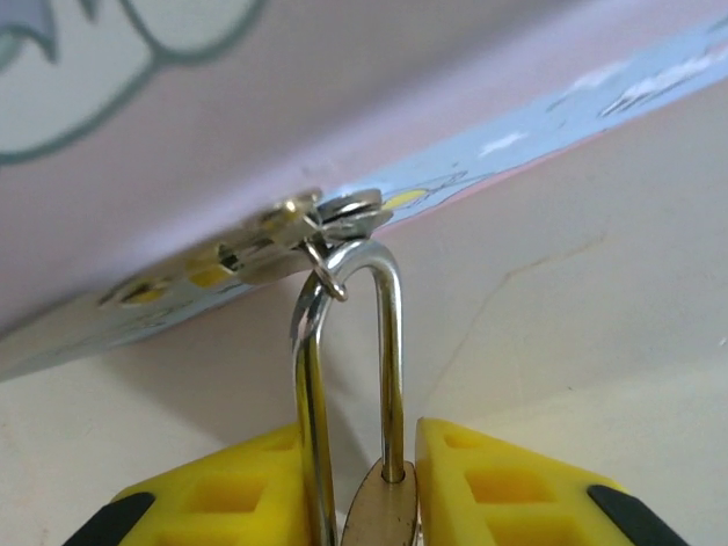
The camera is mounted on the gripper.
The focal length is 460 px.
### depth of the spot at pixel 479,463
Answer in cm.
7.2 cm

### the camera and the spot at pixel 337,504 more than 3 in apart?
yes

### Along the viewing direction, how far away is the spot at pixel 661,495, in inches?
3.5 in

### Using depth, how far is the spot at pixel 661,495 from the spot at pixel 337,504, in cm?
7.0 cm

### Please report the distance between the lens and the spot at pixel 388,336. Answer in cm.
8.6 cm

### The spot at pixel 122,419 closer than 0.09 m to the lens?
no

